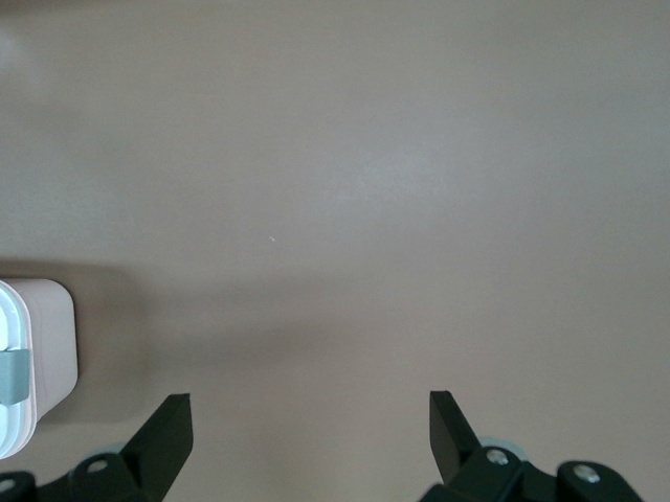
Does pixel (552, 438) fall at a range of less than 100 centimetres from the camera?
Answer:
yes
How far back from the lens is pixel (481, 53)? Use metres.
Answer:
Maybe 0.613 metres.
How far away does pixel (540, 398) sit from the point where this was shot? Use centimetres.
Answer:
Around 65.6 centimetres.
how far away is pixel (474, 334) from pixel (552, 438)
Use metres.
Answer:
0.222 metres or so.
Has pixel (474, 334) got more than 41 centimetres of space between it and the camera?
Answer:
yes
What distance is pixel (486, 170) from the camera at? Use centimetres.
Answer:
Approximately 62.7 centimetres.
